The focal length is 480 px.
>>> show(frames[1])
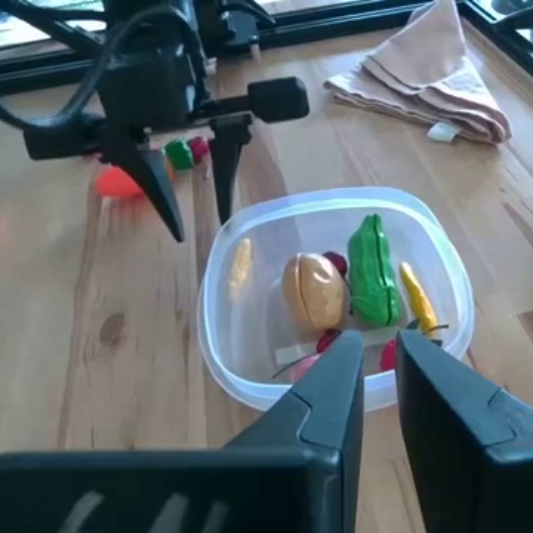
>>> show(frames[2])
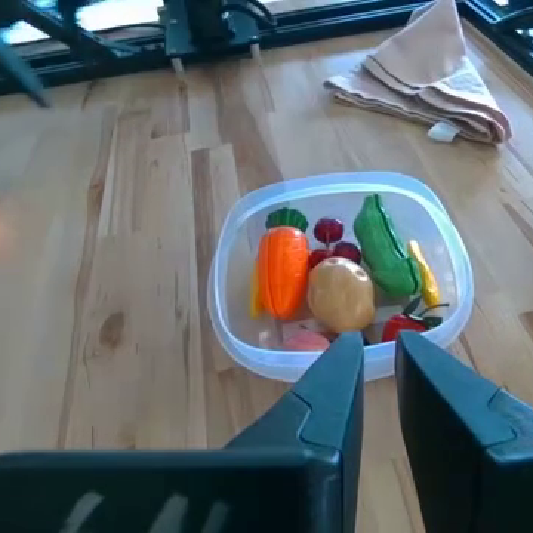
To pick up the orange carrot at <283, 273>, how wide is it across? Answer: around 3.7 cm
